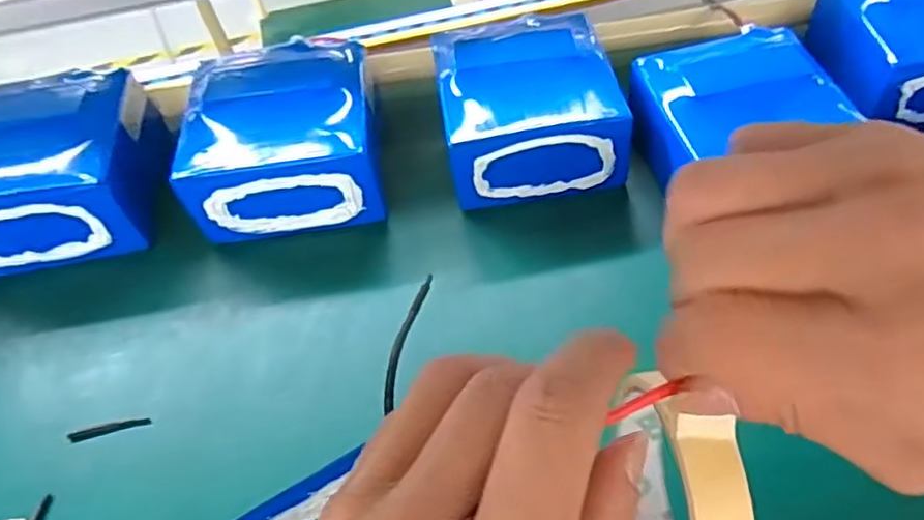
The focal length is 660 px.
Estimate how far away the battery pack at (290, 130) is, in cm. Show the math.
Edge pixels: (169, 178), (381, 178)
Physical size: about 17.5 cm
Apparent size = 381 - 169 = 212 px
Depth = focal length * physical size / apparent size = 660 * 17.5 / 212 = 54.5 cm
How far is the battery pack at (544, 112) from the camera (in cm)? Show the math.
Edge pixels: (443, 127), (625, 96)
Physical size: about 15.4 cm
Apparent size = sqrt((625 - 443)^2 + (127 - 96)^2) = 185 px
Depth = focal length * physical size / apparent size = 660 * 15.4 / 185 = 54.9 cm
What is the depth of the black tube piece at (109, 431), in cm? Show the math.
Edge pixels: (67, 439), (150, 418)
Physical size: about 5.8 cm
Apparent size = sqrt((150 - 67)^2 + (439 - 418)^2) = 86 px
Depth = focal length * physical size / apparent size = 660 * 5.8 / 86 = 44.5 cm
